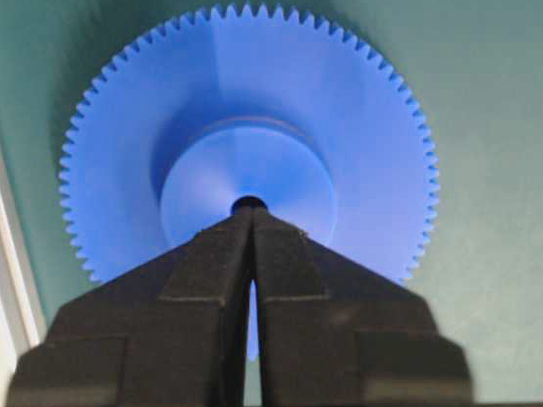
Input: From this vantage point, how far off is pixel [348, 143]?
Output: roughly 8.5 inches
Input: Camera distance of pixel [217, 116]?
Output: roughly 8.3 inches
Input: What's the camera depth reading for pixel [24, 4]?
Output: roughly 8.2 inches
